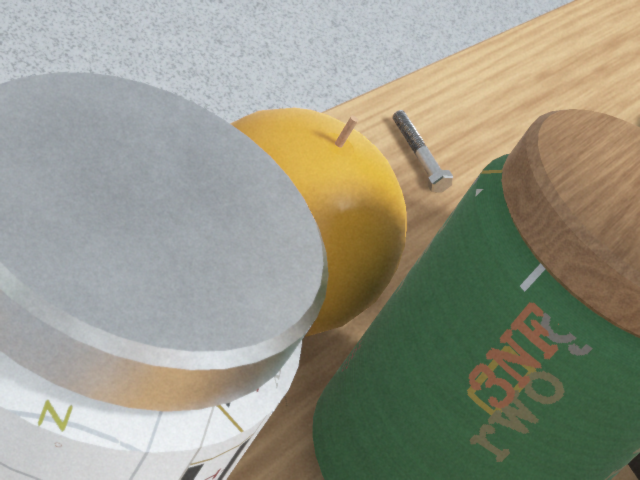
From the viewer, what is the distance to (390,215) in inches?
13.18

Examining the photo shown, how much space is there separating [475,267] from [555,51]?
0.371m

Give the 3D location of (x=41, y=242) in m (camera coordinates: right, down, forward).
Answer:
(-0.044, 0.000, 0.182)

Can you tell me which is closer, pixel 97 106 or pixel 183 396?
pixel 183 396

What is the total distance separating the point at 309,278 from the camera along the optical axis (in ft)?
0.673

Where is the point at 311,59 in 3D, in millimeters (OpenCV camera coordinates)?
(-15, -324, 2068)

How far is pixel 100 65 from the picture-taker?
5.795ft

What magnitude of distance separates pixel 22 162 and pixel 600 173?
0.144m

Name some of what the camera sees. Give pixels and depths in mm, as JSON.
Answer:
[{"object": "bolt", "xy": [423, 154], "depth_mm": 469}]

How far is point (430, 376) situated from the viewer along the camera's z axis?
0.942ft

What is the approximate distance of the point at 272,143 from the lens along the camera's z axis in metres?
0.328

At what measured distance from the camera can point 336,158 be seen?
1.080 ft

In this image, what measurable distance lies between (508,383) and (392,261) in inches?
2.98

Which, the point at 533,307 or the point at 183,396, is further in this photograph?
the point at 533,307

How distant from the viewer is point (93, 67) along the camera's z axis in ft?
5.756

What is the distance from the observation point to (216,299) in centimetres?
19.1

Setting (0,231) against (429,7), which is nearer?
(0,231)

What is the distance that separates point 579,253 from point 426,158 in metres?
0.216
